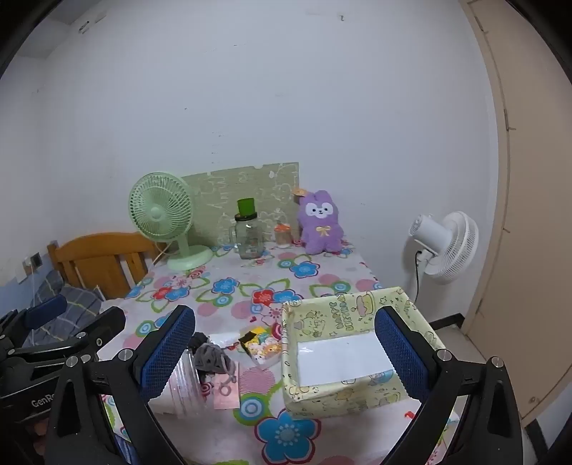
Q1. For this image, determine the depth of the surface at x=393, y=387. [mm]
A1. 193

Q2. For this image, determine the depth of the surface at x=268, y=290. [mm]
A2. 522

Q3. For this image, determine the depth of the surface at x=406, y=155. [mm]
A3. 706

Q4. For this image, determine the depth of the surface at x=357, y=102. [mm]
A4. 637

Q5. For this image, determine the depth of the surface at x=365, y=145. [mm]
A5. 698

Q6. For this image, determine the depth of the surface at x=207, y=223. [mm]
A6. 794

